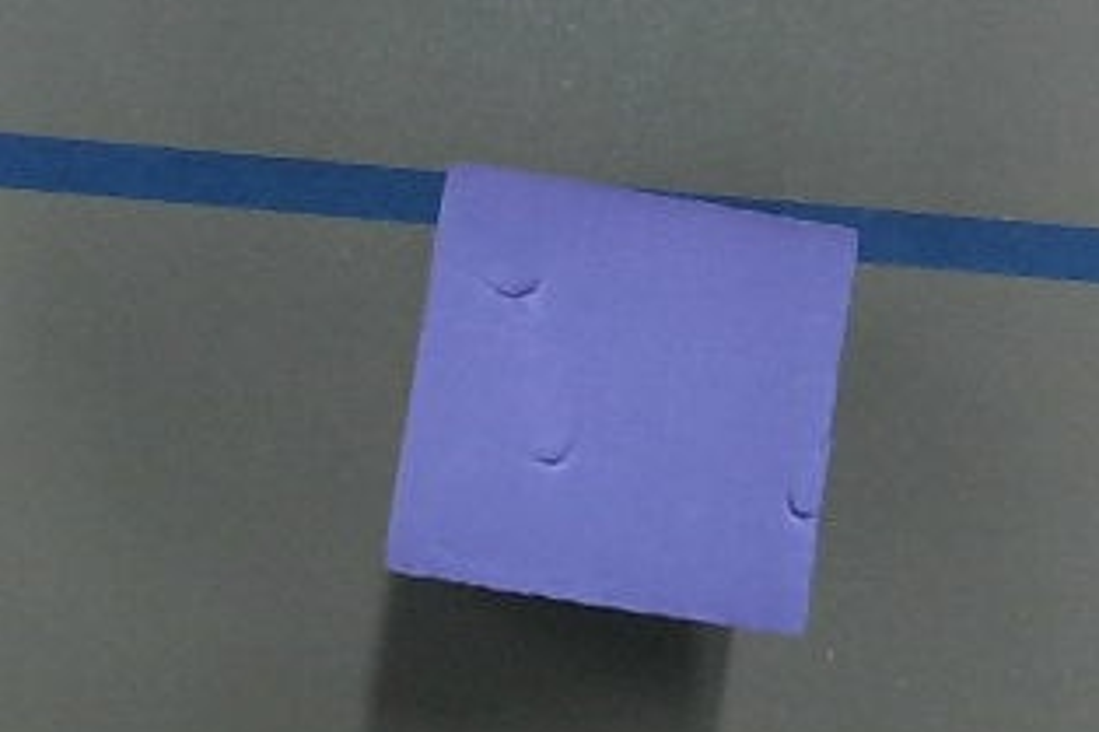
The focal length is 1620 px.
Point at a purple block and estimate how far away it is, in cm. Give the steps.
Location: (621, 408)
Endpoints: (593, 604), (658, 196)
Size in the image = √((658 - 593)² + (604 - 196)²) = 413 px
Actual size ≈ 6.0 cm
Depth = focal length · actual size / size in the image = 1620 · 6.0 / 413 = 23.5 cm
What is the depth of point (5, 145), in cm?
29.5
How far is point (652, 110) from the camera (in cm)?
29.7
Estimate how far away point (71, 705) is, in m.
0.288
